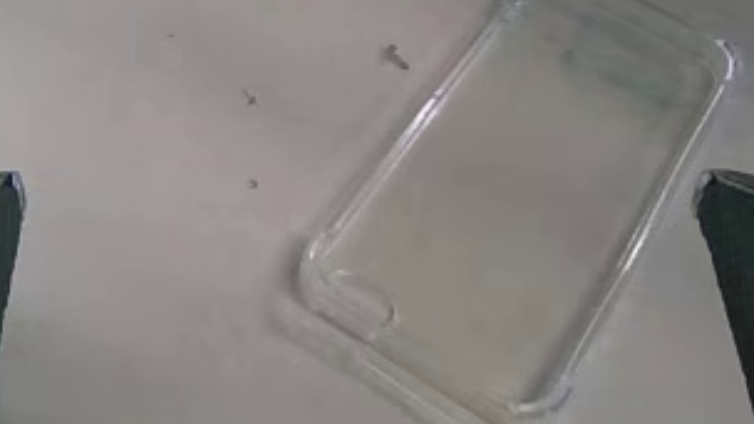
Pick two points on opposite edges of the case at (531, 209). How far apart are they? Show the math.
True size: about 6.2 cm
Opposite edges: (390, 133), (636, 266)
Apparent size = sqrt((636 - 390)^2 + (266 - 133)^2) = 280 px
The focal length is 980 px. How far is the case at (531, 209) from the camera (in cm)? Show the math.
Distance = focal length * true size / apparent size = 980 * 6.2 / 280 = 21.7 cm
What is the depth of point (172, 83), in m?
0.232
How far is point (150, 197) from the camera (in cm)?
21.3
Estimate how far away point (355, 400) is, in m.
0.190
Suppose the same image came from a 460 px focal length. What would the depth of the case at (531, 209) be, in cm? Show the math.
Distance = focal length * true size / apparent size = 460 * 6.2 / 280 = 10.2 cm
